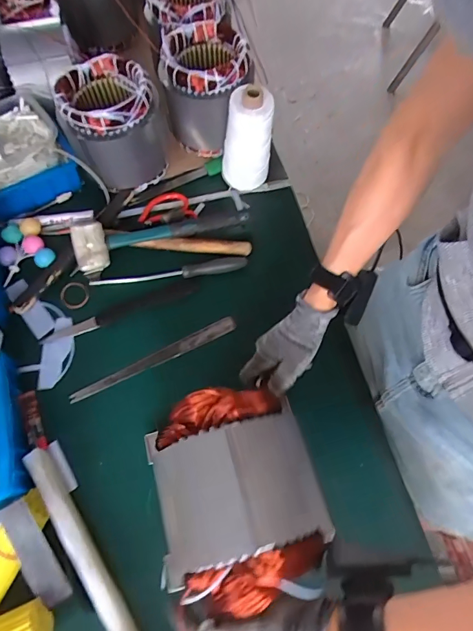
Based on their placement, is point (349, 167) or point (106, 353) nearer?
point (106, 353)

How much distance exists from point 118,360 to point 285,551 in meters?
0.373

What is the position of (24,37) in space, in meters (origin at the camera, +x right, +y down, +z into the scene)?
(-0.339, -0.445, 0.634)

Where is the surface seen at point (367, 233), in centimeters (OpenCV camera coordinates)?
(14.2, -8.8, 42.9)

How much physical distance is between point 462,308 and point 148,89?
0.515 metres

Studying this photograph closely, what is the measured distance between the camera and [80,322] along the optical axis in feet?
1.966

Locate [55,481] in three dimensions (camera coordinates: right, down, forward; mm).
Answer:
(-228, 210, 502)

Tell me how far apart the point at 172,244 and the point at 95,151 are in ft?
0.577

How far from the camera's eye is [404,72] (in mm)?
1768

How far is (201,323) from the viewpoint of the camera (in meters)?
0.624

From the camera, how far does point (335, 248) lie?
446 mm

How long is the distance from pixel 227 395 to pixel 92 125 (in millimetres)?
434

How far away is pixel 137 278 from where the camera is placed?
62.6cm

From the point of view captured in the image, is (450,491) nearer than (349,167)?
Yes

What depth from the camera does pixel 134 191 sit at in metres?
0.672

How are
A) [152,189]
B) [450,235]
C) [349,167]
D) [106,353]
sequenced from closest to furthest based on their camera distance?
1. [450,235]
2. [106,353]
3. [152,189]
4. [349,167]

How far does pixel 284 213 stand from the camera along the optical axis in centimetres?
65.2

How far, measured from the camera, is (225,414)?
1.217ft

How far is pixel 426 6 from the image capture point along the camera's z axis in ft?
7.202

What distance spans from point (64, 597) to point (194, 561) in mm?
162

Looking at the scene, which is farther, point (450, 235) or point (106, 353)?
point (106, 353)

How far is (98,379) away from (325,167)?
5.466 ft

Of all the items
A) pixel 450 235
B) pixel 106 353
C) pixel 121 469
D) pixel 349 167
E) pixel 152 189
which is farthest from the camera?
pixel 349 167
